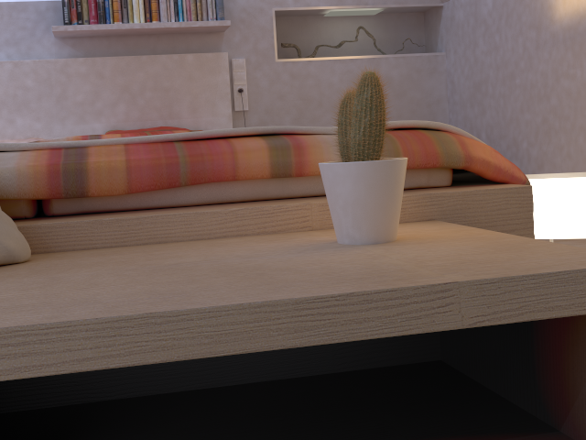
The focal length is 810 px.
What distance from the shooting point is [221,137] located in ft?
5.73

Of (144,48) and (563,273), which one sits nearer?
(563,273)

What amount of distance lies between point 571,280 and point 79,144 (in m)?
1.05

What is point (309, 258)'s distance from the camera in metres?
1.17

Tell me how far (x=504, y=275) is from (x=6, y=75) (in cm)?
372

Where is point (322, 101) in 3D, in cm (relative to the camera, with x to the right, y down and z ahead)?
(17, -68, 464)

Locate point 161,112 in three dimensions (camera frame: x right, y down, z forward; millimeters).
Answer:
(-706, -578, 4331)

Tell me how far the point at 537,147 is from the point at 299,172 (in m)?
2.55

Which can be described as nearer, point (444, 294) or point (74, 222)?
point (444, 294)

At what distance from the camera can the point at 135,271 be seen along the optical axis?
3.73 feet

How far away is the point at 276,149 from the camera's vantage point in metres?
1.62

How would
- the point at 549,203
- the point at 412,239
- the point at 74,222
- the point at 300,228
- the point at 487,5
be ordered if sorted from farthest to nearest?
the point at 487,5, the point at 549,203, the point at 300,228, the point at 74,222, the point at 412,239

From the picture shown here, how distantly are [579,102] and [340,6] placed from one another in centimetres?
162

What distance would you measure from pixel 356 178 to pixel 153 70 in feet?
10.7

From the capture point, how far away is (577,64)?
11.5 feet

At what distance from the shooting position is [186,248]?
1.37m

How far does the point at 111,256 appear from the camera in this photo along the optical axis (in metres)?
1.33

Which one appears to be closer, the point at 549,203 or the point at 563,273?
the point at 563,273

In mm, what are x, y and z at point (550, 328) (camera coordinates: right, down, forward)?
(353, 148, 1127)

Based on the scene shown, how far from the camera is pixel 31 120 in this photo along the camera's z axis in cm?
418

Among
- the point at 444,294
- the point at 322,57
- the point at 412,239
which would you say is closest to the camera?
the point at 444,294

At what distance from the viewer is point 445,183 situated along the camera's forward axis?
1741 mm

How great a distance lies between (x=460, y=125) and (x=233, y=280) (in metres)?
3.86
